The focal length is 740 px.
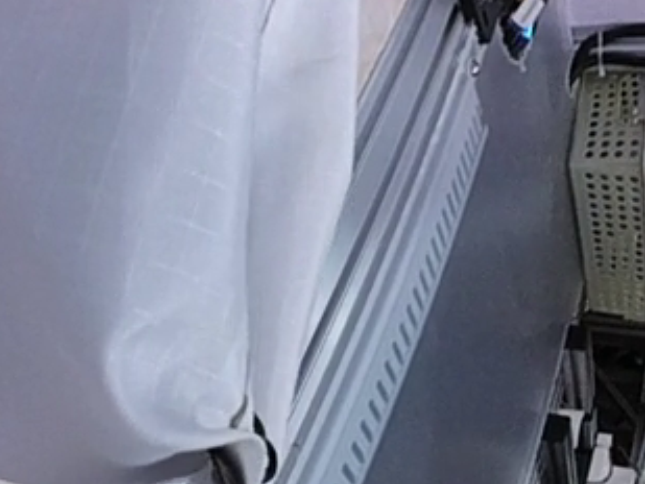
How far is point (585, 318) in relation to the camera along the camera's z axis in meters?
0.89

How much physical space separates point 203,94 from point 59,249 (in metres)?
0.03

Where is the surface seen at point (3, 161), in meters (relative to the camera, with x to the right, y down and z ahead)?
(-0.039, -0.010, 0.085)

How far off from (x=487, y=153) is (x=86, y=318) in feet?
1.38

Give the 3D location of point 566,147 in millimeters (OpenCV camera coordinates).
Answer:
(250, -96, 724)

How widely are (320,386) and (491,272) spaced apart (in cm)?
23.8

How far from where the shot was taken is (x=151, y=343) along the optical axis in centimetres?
8.3

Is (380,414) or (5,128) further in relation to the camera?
(380,414)

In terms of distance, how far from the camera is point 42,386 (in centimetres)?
8.4

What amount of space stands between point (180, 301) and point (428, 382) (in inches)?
13.06

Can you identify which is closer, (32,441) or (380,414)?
(32,441)

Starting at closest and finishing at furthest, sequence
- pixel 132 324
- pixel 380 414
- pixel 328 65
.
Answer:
pixel 132 324 → pixel 328 65 → pixel 380 414

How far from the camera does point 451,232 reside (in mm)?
416

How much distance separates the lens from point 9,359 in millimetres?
85

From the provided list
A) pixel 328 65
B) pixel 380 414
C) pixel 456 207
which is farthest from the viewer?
pixel 456 207

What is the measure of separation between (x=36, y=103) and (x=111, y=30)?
0.01 m

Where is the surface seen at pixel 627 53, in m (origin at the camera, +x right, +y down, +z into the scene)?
(0.324, -0.196, 0.718)

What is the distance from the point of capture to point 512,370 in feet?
1.88

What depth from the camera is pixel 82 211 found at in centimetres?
8.3

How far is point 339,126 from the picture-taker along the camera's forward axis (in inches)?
5.48

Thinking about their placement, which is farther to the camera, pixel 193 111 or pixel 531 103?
pixel 531 103

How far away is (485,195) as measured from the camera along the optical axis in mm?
475

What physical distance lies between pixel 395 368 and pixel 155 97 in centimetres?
28.7
